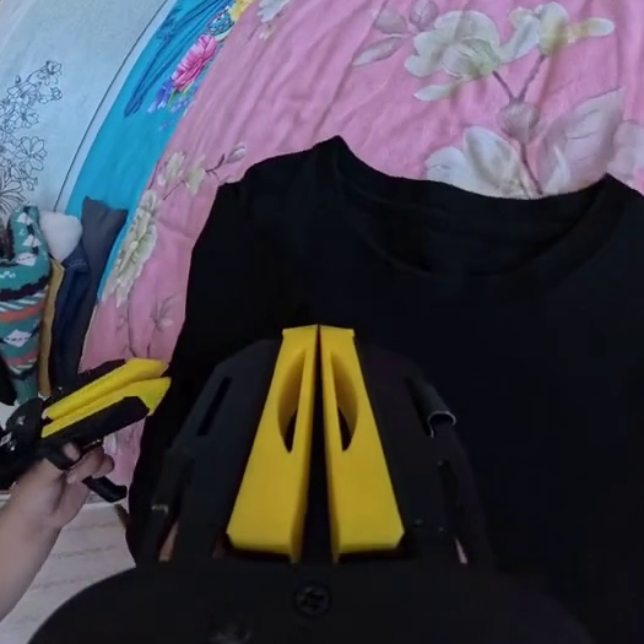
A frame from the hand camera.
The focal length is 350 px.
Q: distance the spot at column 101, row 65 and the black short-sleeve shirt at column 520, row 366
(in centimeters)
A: Approximately 126.7 cm.
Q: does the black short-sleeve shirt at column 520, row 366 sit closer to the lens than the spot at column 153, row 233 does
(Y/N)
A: Y.
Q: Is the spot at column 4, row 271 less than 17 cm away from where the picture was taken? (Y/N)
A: N.
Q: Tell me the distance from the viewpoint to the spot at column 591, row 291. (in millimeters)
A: Approximately 155 mm.
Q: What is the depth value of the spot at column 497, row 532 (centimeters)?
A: Approximately 15.6 cm.
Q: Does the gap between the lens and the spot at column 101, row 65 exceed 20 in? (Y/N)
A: Y.
